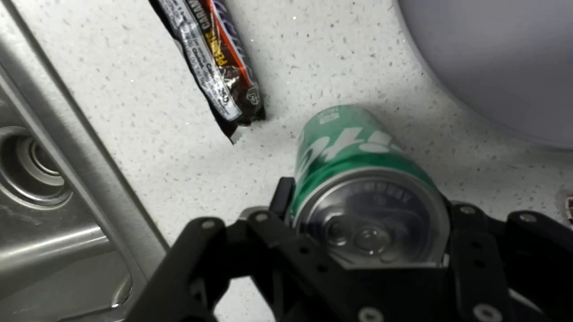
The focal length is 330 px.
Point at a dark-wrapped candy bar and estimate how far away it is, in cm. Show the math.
Pixel: (215, 62)
Endpoints: (190, 68), (240, 40)
Span in pixels = √((240 - 190)² + (68 - 40)²) = 57 px
Actual span ≈ 3.2 cm
Distance from the camera = focal length · actual span / span in pixels = 330 · 3.2 / 57 = 18.5 cm
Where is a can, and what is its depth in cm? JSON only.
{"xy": [351, 142], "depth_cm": 13.9}
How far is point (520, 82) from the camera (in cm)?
18.8
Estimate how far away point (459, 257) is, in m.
0.087
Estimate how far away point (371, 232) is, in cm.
12.7
